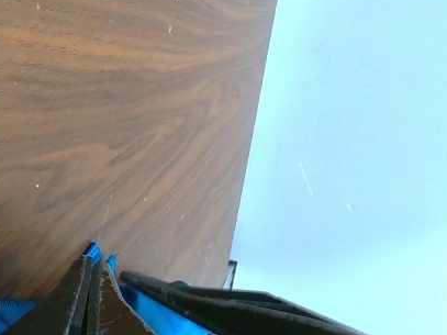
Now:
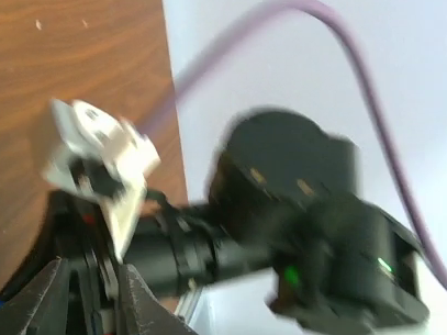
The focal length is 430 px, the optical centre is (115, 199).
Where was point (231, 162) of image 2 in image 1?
moved
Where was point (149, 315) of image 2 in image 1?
on the gripper
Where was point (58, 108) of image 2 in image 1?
moved
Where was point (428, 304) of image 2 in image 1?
out of view
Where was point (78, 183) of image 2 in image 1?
moved
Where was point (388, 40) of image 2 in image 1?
out of view
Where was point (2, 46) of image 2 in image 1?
out of view
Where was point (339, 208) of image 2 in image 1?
moved
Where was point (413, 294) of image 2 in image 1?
out of view
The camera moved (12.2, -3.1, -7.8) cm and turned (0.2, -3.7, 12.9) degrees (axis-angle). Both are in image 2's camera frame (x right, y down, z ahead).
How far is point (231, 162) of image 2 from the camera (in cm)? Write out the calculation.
In image 1: it moved, so can't triangulate
Estimated depth ≈ 19.7 cm
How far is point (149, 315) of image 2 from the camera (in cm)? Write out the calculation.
In image 1: it moves with the camera, so can't triangulate
Estimated depth ≈ 9.5 cm
